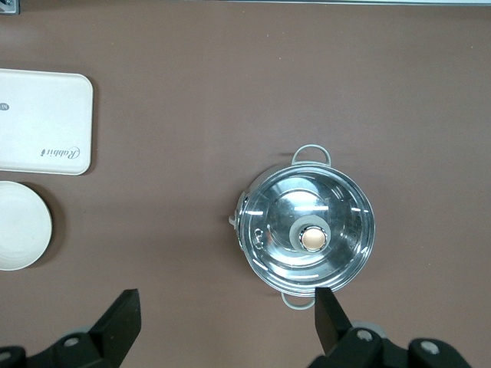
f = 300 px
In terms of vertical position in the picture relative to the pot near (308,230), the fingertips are further down.
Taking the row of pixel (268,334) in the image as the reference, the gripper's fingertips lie above it.
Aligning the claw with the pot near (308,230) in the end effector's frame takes 11.3 cm to the right and 5.1 cm down.
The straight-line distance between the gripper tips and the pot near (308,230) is 34.0 cm.
